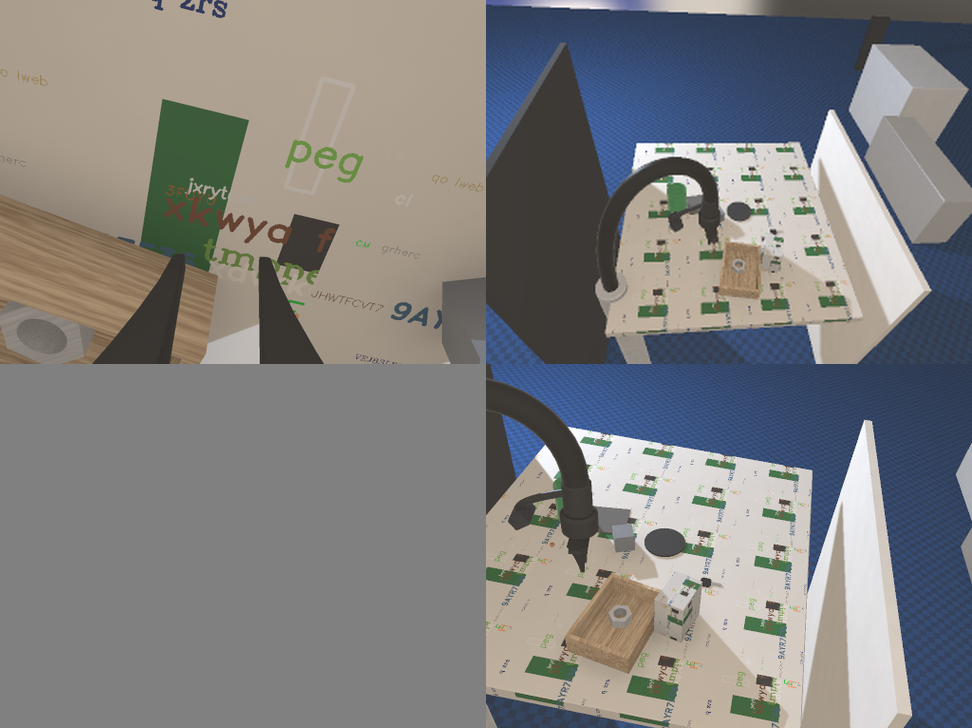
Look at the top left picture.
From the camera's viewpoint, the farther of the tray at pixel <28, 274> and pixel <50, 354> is pixel <50, 354>.
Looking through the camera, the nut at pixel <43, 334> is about 0.217 meters away.
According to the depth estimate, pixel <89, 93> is 0.166 meters from the camera.
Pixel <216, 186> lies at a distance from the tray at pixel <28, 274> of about 0.081 meters.
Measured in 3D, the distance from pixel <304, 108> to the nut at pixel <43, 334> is 0.172 meters.
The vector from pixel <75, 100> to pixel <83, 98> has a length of 0.003 meters.
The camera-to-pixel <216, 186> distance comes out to 0.184 meters.
